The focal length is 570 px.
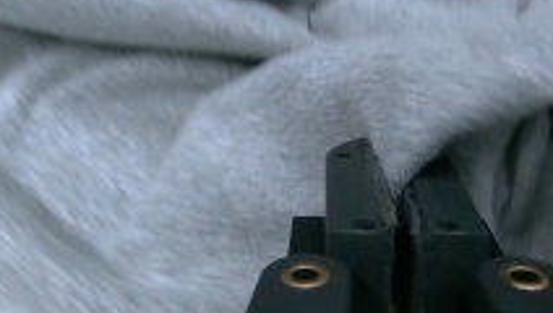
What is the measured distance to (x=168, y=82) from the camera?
0.182 m

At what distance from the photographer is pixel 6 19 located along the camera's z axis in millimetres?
186

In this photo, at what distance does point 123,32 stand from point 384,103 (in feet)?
0.305

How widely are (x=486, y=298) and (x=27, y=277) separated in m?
0.120

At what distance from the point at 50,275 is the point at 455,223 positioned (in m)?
0.109

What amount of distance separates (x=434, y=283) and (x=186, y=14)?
0.410 ft

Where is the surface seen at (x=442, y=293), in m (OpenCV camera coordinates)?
(0.024, 0.020, 0.081)

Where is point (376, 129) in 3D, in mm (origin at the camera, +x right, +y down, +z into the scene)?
(22, -6, 121)

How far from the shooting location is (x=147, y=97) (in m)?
0.182

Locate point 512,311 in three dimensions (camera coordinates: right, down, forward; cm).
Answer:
(2.9, 1.9, 6.6)

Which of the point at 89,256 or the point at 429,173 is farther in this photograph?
the point at 89,256

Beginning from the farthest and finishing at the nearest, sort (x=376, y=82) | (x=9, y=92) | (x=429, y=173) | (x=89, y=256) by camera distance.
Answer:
(x=9, y=92) > (x=89, y=256) > (x=376, y=82) > (x=429, y=173)

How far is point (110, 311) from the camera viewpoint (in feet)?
0.450

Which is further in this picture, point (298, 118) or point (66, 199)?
point (66, 199)

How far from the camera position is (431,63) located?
0.130m

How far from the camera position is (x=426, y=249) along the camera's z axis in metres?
0.081

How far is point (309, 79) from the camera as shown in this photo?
0.140 metres

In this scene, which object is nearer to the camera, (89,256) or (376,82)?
(376,82)

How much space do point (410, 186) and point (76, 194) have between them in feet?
0.342

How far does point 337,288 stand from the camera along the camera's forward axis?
7.1 centimetres

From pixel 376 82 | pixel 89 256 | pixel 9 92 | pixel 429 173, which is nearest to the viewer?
pixel 429 173

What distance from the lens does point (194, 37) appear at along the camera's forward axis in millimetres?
178
